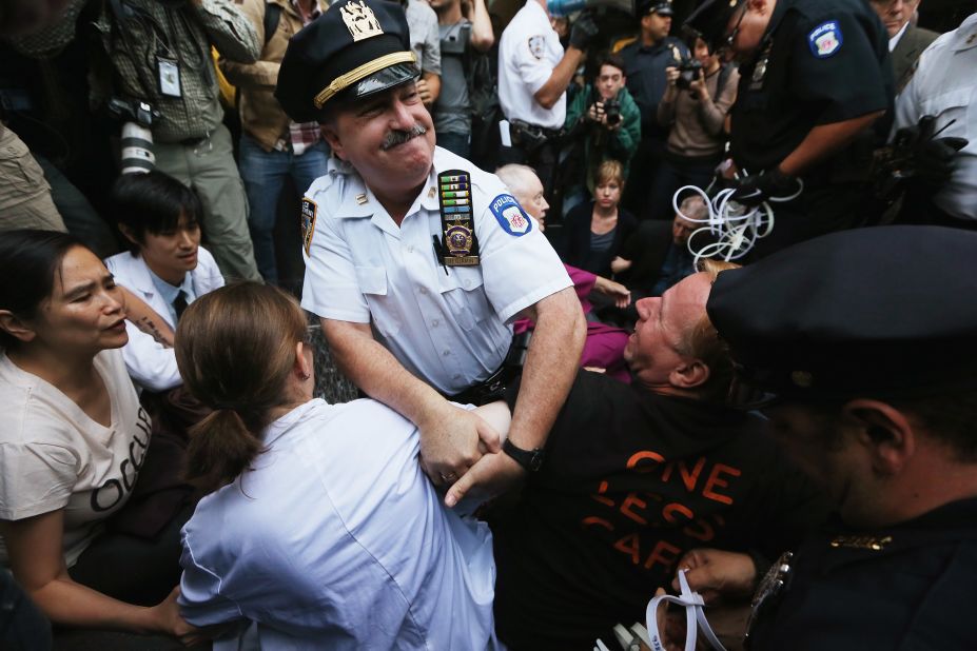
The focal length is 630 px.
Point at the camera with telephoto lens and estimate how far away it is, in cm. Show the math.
Pixel: (135, 133)
Edges: (130, 100), (141, 173)
Apparent size = √((141 − 130)² + (173 − 100)²) = 74 px
True size ≈ 23.0 cm
Depth = focal length × true size ÷ apparent size = 630 × 23.0 ÷ 74 = 195.8 cm
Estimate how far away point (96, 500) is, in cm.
132.4
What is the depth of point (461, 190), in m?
1.263
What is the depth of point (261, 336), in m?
1.045
